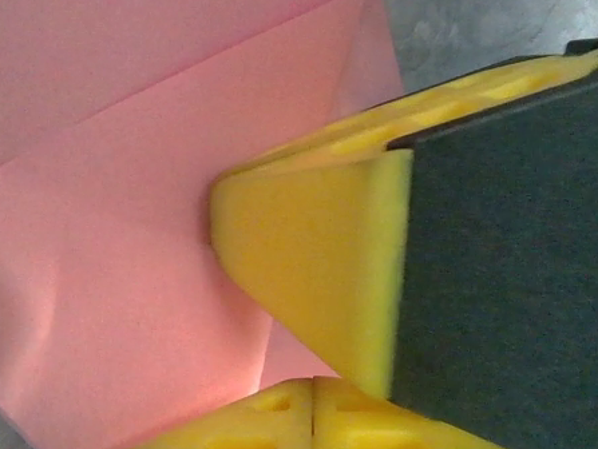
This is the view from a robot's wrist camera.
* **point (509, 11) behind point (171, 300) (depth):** 4 cm.
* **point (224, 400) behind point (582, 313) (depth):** 4 cm.
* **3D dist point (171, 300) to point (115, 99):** 4 cm.
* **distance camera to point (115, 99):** 8 cm.
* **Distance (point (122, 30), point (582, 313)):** 8 cm.
